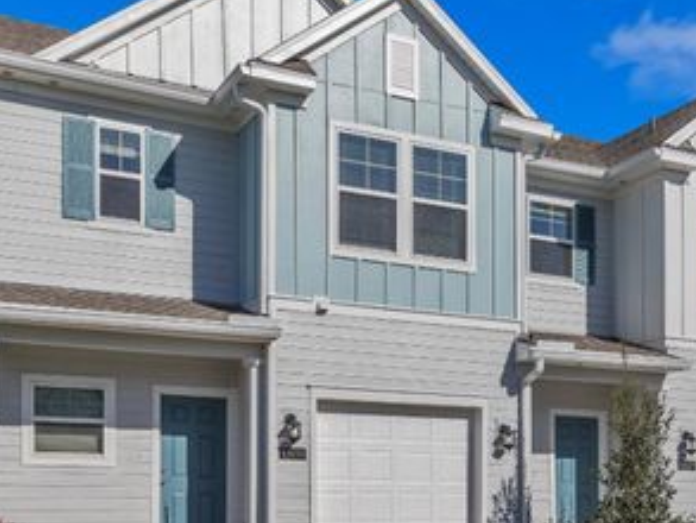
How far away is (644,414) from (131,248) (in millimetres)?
6327

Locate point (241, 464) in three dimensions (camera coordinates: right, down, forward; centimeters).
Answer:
(-121, 232, 1499)

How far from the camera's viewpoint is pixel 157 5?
15.8 metres

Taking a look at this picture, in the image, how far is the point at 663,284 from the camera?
55.8 ft

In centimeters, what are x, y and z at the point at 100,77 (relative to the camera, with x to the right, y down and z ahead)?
(-275, -206, 1497)

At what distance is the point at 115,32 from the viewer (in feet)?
50.6

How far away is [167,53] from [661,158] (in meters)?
6.44

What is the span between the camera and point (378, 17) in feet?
51.2

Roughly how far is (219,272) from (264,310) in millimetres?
1375

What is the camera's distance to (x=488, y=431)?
51.3ft

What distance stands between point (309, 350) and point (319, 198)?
68.8 inches

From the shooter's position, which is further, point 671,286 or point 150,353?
point 671,286

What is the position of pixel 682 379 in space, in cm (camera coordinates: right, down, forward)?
(449, 158, 1714)

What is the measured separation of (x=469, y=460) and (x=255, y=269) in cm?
353

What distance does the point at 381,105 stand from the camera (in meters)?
15.6

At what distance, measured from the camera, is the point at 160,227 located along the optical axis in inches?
603

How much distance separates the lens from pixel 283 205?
14782mm

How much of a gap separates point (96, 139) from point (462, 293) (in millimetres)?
4611

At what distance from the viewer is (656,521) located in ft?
48.1
